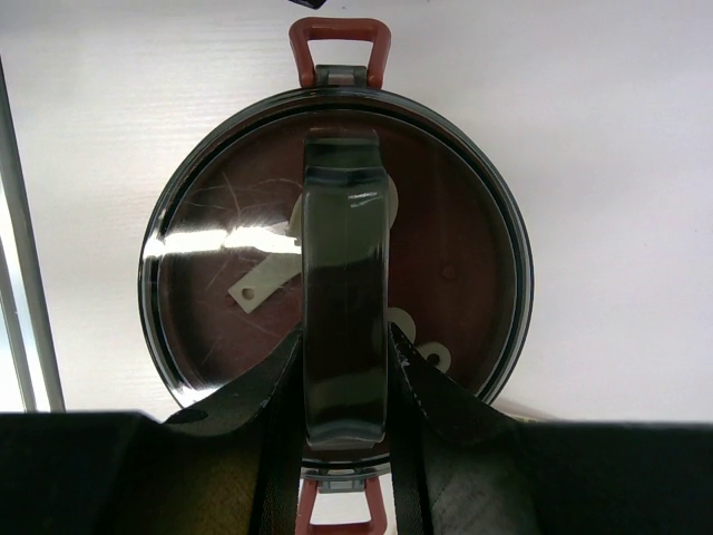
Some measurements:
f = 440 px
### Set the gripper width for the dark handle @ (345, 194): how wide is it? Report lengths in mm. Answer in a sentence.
It's about 23 mm across.

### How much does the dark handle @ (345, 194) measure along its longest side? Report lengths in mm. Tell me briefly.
Probably 99 mm.

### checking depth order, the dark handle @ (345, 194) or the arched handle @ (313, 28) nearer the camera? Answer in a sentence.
The nearer one is the dark handle.

